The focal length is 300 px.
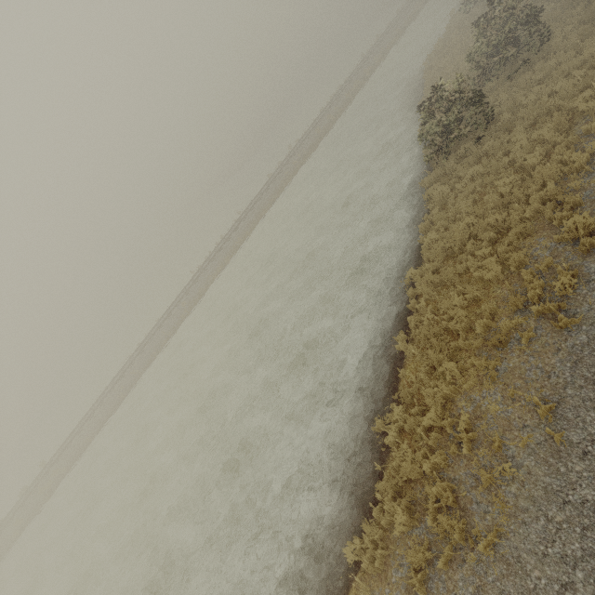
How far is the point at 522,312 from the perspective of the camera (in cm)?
797

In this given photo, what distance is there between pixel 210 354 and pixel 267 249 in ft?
32.2

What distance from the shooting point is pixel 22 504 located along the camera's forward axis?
2564cm

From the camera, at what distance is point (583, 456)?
5.70 meters

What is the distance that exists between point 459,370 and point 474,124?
38.0ft

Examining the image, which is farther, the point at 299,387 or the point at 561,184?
the point at 299,387

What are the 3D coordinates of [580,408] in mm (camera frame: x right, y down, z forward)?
(5813, 2281, 6109)

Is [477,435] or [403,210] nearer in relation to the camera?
[477,435]

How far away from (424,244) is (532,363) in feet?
19.0

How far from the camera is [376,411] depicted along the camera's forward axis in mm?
9438

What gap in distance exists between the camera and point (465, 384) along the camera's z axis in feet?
25.5

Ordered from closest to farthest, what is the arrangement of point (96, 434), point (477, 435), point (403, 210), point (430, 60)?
1. point (477, 435)
2. point (403, 210)
3. point (430, 60)
4. point (96, 434)

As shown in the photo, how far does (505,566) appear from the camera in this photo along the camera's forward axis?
5.54 metres

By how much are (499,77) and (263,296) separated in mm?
17533

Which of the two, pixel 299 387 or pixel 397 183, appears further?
pixel 397 183

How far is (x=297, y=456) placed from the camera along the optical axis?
10.7m

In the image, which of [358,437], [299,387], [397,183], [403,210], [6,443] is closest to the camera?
[358,437]

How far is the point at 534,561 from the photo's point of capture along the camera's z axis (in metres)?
5.35

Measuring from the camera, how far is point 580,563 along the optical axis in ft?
16.4

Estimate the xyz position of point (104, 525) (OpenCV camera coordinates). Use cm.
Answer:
(-1122, 1327, 1730)
